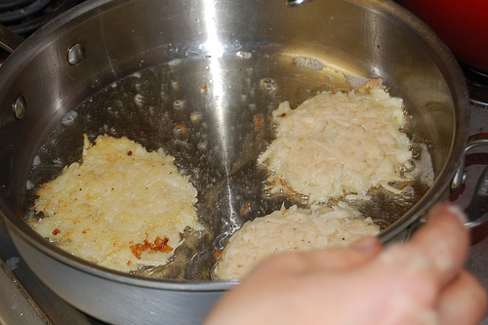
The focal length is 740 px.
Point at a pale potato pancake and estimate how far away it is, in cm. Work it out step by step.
Position in the image: (117, 206)
Endpoints: (35, 208), (195, 202)
Size in the image = √((195 − 35)² + (208 − 202)²) = 160 px
Actual size ≈ 10.3 cm
Distance from the camera = focal length × actual size ÷ size in the image = 740 × 10.3 ÷ 160 = 47.6 cm
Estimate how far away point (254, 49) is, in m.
0.579
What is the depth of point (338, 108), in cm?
51.9
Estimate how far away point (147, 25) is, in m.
0.570
